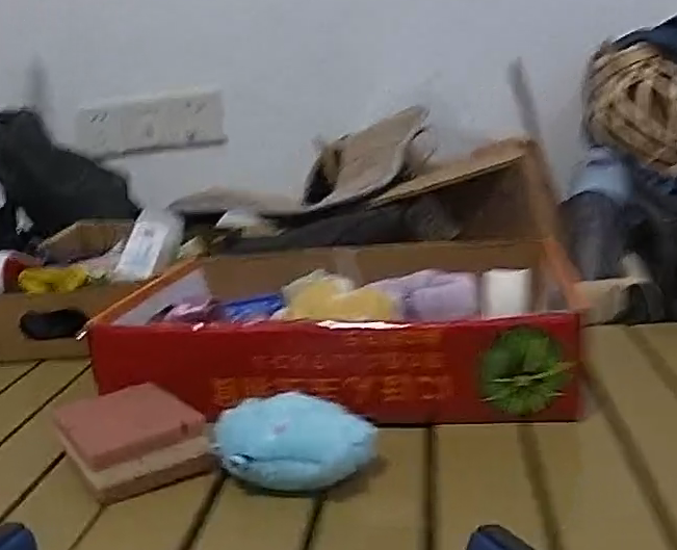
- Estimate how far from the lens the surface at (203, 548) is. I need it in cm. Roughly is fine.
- 35 centimetres
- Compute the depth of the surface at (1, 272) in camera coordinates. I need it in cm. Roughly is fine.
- 71 centimetres
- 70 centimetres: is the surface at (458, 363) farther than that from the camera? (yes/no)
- No
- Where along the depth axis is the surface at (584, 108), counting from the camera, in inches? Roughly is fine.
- 46 inches
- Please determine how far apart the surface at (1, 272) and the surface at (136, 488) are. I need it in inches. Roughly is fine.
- 15 inches
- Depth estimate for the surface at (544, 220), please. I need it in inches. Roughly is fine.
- 32 inches
